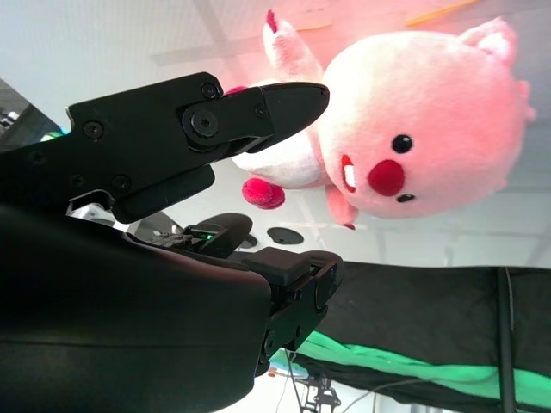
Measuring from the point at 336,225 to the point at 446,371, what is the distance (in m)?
0.532

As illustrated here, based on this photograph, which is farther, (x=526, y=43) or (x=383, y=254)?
(x=383, y=254)

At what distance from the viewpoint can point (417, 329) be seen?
789 millimetres

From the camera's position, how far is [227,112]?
0.274 ft

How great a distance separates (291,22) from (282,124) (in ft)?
0.507

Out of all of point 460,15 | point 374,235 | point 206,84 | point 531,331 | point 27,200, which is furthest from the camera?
point 531,331

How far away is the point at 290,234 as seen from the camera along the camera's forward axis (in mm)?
518

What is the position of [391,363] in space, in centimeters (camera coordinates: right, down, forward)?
(27.6, 37.7, 82.2)

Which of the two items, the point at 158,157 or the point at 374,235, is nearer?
the point at 158,157

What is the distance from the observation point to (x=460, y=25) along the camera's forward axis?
0.649 ft

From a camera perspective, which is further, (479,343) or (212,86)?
(479,343)

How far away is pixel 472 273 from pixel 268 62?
75.6 centimetres

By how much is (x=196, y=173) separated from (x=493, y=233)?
1.343 feet

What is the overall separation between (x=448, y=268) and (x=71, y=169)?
0.891m

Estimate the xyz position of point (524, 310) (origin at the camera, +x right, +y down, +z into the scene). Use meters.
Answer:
(0.501, 0.206, 0.681)

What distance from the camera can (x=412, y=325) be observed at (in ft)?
2.610

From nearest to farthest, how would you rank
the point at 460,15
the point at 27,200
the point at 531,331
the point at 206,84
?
the point at 27,200
the point at 206,84
the point at 460,15
the point at 531,331

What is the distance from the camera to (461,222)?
0.385 m

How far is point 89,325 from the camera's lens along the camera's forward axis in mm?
56

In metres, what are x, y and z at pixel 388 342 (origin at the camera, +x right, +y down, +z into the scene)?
(0.264, 0.317, 0.804)

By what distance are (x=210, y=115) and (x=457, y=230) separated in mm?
398

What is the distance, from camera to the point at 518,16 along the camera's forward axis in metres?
0.187

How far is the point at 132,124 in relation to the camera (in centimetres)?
7.0
